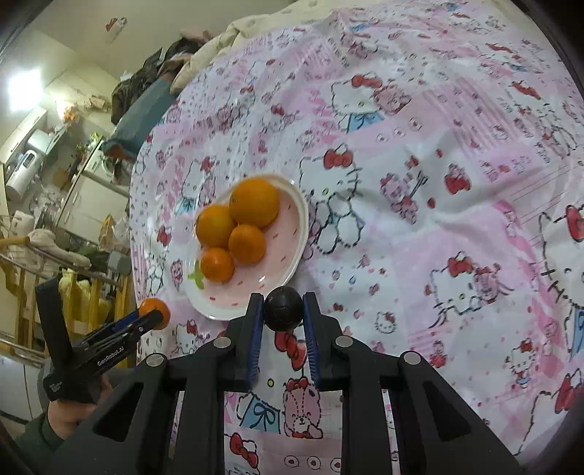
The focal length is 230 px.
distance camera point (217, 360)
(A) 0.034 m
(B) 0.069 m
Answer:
B
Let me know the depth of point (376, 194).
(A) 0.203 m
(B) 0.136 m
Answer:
A
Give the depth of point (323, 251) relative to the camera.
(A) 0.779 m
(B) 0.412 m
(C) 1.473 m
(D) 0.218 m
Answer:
D
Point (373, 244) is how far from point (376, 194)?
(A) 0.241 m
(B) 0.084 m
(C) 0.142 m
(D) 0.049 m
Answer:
D
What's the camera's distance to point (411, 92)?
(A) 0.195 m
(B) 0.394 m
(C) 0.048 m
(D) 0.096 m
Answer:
A
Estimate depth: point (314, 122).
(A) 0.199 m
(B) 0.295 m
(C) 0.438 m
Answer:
B
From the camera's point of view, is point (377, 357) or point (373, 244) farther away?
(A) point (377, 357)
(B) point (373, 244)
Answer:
B
